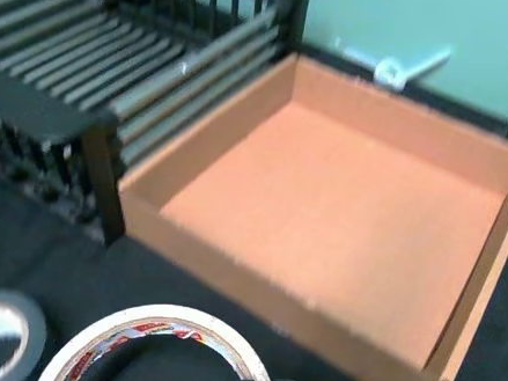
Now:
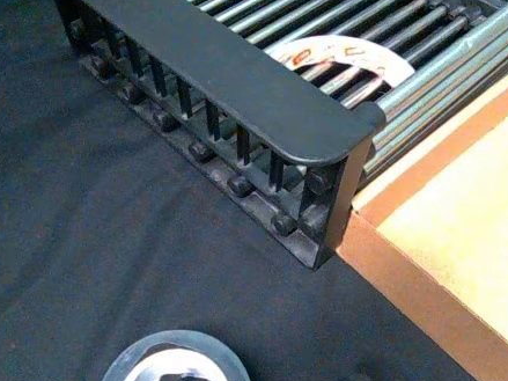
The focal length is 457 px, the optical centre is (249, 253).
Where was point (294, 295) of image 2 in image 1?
[92, 266]
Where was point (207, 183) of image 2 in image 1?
[22, 198]
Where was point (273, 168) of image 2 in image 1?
[61, 170]
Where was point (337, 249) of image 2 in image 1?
[125, 228]
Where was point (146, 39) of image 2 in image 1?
out of view
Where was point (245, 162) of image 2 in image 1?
[45, 172]
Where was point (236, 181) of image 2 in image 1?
[40, 188]
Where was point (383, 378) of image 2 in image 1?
hidden
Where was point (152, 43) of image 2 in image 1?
out of view
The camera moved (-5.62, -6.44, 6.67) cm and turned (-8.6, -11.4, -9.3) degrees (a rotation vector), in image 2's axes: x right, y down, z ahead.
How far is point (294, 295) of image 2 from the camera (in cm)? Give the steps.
Match in image 1: (92, 266)
Lens distortion: small
Corrected for the turn = (92, 266) rotated by (8.6, 11.4, 9.3) degrees = (192, 181)
Parallax in y = 181 - 295 = -114 px
Pixels from centre = 181 - 253 = -72 px
Depth = (focal length * move down - pixels from centre * move ahead) / parallax = (457 * (-6.44) - (-72) * 6.67) / (-114) = (-2943.08 - (-480.24)) / (-114) = -2462.84 / (-114) = 21.6 cm
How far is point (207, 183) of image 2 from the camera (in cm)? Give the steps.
Match in image 1: (22, 198)
Lens distortion: small
Corrected for the turn = (22, 198) rotated by (8.6, 11.4, 9.3) degrees = (137, 105)
Parallax in y = 105 - 183 = -78 px
Pixels from centre = 105 - 253 = -148 px
Depth = (focal length * move down - pixels from centre * move ahead) / parallax = (457 * (-6.44) - (-148) * 6.67) / (-78) = (-2943.08 - (-987.16)) / (-78) = -1955.92 / (-78) = 25.1 cm
